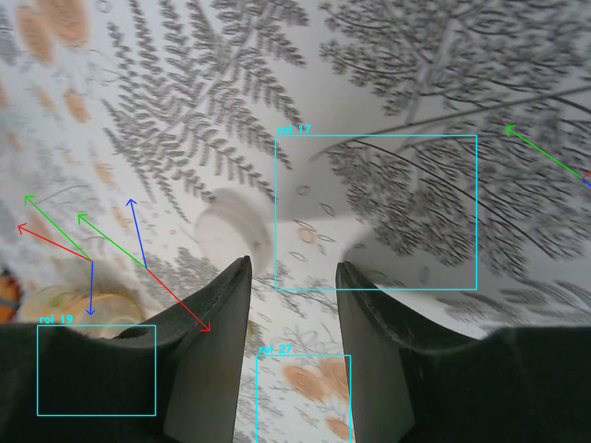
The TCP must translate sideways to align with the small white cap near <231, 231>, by 0.032m to the left.
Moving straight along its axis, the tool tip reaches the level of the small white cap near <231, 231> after 0.032m.
